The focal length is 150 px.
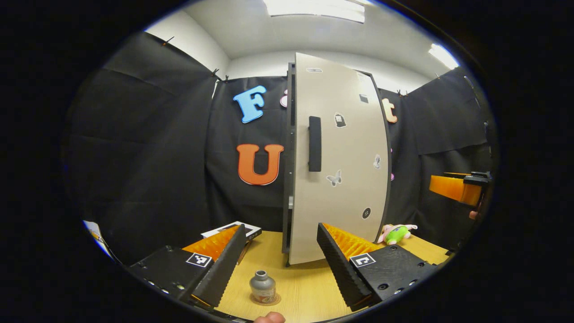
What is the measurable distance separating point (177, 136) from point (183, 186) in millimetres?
347

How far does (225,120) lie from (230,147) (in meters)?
0.236

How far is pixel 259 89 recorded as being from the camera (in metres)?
0.930

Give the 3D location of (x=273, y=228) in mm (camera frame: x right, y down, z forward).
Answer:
(-76, 476, 823)

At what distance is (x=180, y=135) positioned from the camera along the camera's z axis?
689 millimetres

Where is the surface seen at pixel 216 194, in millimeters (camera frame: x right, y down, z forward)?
(-468, 243, 875)

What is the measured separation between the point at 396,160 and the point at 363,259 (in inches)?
44.32

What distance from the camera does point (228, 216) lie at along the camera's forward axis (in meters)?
0.879

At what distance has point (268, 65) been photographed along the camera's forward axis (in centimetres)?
118.7

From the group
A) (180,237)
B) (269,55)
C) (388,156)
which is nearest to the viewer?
(388,156)

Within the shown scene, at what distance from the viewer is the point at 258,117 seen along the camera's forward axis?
0.922 metres

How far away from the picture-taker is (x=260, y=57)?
3.971ft

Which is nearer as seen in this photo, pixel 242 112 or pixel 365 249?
pixel 365 249

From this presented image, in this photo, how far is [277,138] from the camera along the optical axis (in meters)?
0.900

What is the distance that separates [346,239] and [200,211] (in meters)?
0.970

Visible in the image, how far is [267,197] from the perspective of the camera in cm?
83.7

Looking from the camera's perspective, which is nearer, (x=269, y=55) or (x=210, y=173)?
(x=210, y=173)
